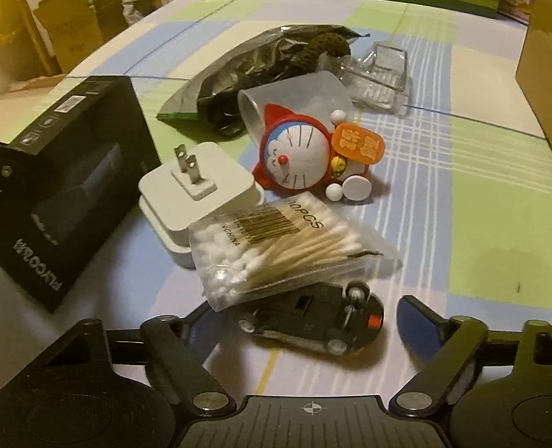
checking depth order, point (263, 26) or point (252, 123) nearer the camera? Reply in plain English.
Between point (263, 26) and point (252, 123), the one more in the foreground is point (252, 123).
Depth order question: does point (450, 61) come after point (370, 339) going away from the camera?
Yes
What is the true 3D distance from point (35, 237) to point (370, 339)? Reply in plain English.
Taking depth into account, point (35, 237) and point (370, 339) are 16.7 centimetres apart.
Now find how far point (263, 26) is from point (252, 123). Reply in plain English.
A string stretched from point (252, 123) to point (263, 26) would measure 24.9 centimetres.
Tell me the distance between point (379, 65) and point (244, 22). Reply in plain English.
From point (379, 65) to point (244, 22) it is 25.2 centimetres.
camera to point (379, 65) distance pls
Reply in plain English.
Relative to the camera, point (379, 65) sits at a depth of 26.4 centimetres.
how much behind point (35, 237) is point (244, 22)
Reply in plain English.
Relative to point (35, 237), point (244, 22) is further back by 27.4 centimetres.
